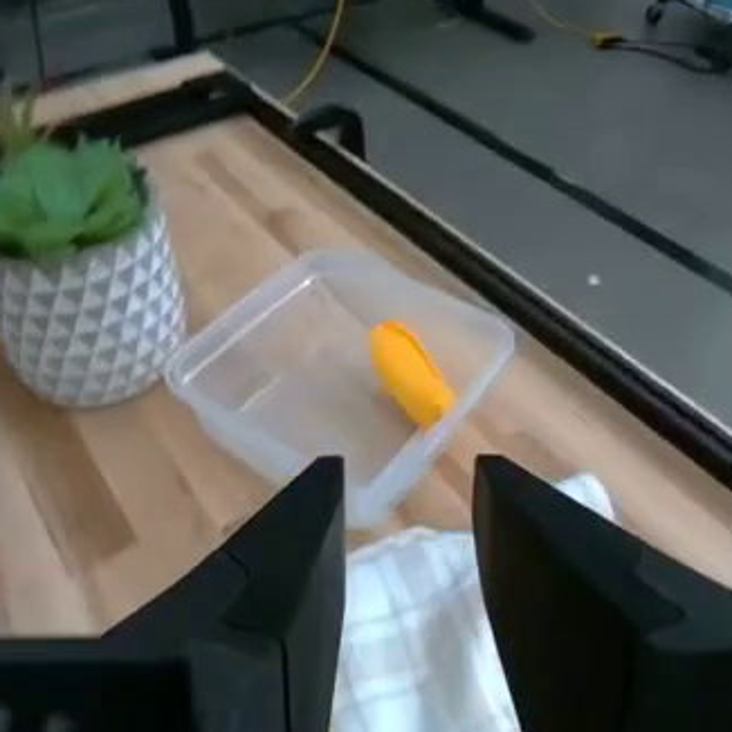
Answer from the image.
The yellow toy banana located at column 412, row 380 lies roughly 36.9 cm from the fingertips.
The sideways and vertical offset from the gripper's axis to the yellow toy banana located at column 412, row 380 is 3.0 cm right and 12.4 cm down.
